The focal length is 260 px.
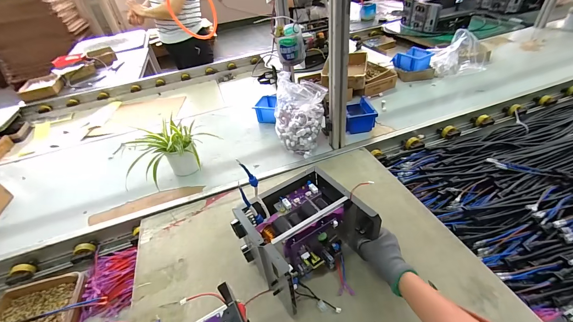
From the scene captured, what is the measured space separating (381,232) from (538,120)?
0.887 meters

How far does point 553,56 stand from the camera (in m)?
1.228

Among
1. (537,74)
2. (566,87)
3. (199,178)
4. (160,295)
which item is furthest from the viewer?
(537,74)

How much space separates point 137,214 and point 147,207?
0.030 m

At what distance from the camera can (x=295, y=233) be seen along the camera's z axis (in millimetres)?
465

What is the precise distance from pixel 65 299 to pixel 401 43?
75.87 inches

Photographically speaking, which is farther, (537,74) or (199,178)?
(537,74)

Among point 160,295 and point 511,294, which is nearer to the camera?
point 511,294

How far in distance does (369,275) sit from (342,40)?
1.763 ft

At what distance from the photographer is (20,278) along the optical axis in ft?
2.195

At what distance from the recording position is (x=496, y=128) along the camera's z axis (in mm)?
898

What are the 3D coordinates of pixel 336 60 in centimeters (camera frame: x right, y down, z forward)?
(12.7, -25.7, 67.2)

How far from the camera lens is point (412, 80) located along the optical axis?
3.794 feet

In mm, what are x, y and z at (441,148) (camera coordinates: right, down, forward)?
(498, -39, 847)

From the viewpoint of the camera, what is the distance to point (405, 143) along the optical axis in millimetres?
885

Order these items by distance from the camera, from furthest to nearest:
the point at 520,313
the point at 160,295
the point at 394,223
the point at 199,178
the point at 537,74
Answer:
the point at 537,74, the point at 199,178, the point at 394,223, the point at 160,295, the point at 520,313

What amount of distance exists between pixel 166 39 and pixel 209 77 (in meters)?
0.375

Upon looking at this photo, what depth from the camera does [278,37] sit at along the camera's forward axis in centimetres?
56.5

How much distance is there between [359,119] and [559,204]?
53.9 centimetres

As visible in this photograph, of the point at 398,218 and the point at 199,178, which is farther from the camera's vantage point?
the point at 199,178

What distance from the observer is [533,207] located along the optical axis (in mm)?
632

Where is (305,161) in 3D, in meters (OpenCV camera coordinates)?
(0.059, 0.003, 0.823)

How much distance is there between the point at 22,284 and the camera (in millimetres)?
661
